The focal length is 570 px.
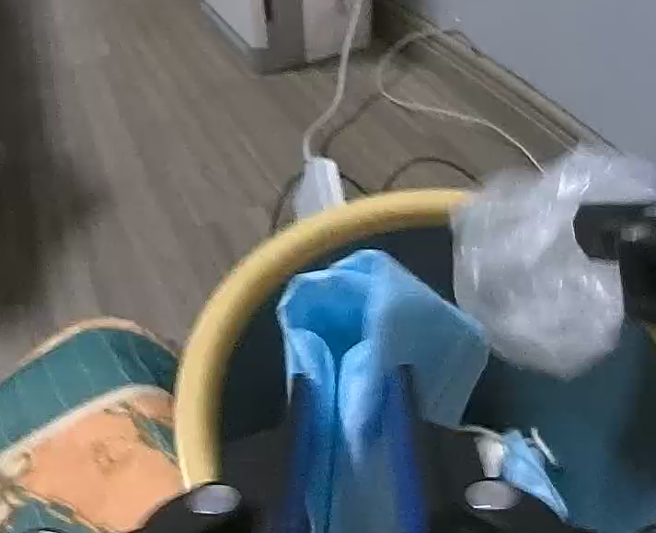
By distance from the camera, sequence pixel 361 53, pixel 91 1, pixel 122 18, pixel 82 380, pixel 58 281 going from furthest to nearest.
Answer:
pixel 91 1 → pixel 122 18 → pixel 361 53 → pixel 58 281 → pixel 82 380

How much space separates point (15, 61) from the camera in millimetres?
1085

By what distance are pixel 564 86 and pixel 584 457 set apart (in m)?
0.545

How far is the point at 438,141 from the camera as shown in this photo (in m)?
0.803

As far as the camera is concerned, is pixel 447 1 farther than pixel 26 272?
Yes

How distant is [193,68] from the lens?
3.220 feet

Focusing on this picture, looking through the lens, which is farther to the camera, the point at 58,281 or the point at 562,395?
the point at 58,281

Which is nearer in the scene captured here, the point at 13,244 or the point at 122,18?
the point at 13,244

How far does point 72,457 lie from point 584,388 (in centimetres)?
30.3

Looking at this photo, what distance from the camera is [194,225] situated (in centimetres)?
70.1

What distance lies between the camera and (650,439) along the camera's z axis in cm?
25.8

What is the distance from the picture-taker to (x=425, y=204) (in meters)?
0.323

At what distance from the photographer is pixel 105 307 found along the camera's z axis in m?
0.618

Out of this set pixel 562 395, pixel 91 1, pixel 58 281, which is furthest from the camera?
pixel 91 1

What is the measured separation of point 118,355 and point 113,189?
1.708 ft

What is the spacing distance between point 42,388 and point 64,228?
0.497 m

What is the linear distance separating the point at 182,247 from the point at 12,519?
18.77 inches

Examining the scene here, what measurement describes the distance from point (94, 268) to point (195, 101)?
371mm

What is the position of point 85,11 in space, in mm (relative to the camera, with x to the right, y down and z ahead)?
(-627, -641, 1245)

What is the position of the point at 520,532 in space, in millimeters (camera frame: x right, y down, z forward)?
(26, 37, 70)

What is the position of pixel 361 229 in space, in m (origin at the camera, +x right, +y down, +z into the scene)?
(0.019, -0.021, 0.320)

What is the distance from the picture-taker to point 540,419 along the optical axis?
0.383 m

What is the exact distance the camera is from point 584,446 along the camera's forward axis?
0.340m
